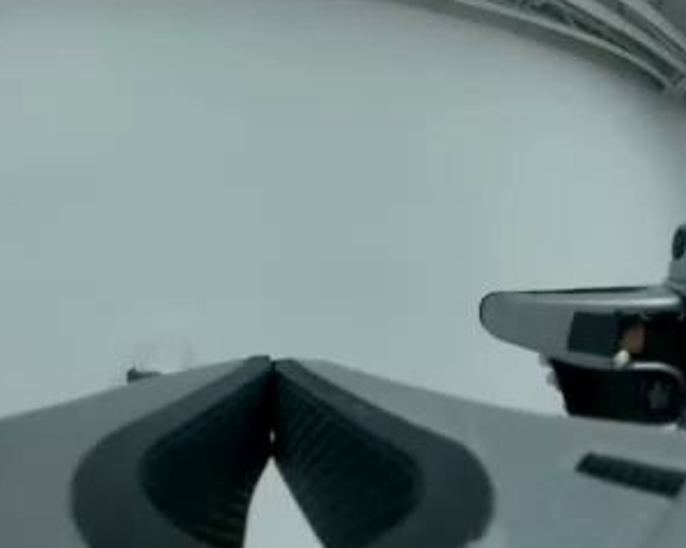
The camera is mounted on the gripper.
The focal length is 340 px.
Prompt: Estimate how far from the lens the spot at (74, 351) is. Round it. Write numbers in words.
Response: sixty-seven centimetres

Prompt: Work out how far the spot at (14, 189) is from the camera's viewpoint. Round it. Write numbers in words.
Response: sixty-three centimetres

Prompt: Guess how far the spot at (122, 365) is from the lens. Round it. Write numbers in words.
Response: seventy-one centimetres

